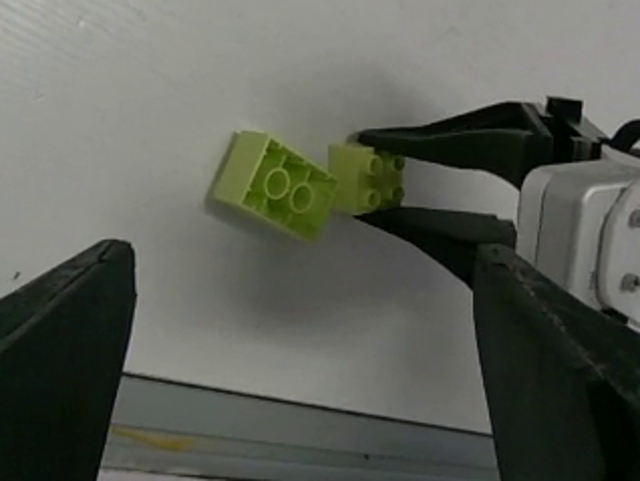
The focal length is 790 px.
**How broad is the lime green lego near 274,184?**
1.2 inches

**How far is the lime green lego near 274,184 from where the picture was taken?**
13.1 inches

